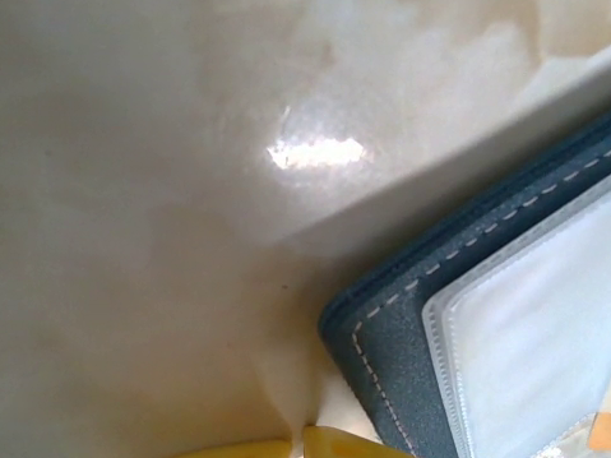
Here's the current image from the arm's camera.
* **depth of the point at (111, 231):** 4.8 cm
* **the point at (404, 254) to the point at (410, 230) straight line:** 0.5 cm
* **sensor-to-point at (345, 282) distance:** 6.7 cm
* **nearest pick (the point at (589, 88), the point at (508, 439)):** the point at (589, 88)
* **camera-to-point at (404, 254) distance:** 6.3 cm
* **estimated 3D distance, the point at (345, 282) to the point at (589, 88):** 3.9 cm
